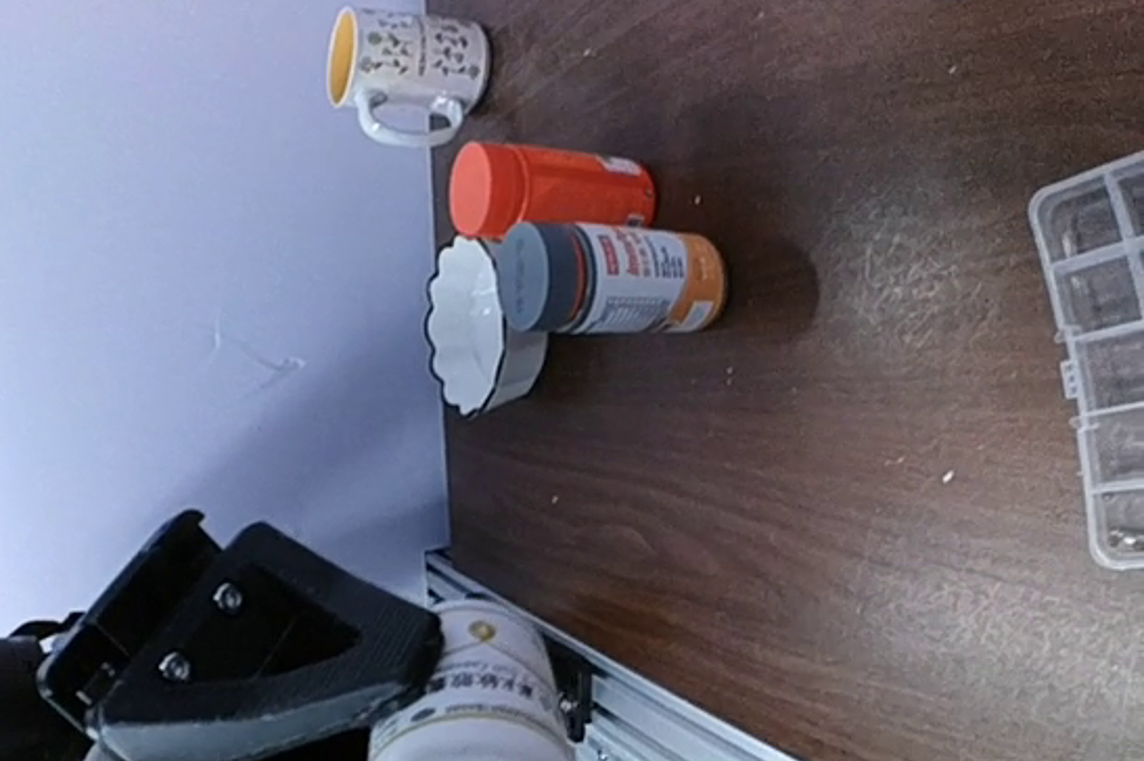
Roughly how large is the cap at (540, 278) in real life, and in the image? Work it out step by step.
Physical span ≈ 4.6 cm
Edge pixels: (540, 224), (540, 329)
Apparent span = 329 − 224 = 105 px
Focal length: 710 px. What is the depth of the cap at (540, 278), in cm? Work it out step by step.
Distance from the camera = focal length × physical span / apparent span = 710 × 4.6 / 105 = 31.1 cm
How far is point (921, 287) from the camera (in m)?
0.242
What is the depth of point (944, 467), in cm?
24.2
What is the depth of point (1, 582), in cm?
57.4
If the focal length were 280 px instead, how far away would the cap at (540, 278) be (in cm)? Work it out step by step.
Distance from the camera = focal length × physical span / apparent span = 280 × 4.6 / 105 = 12.3 cm
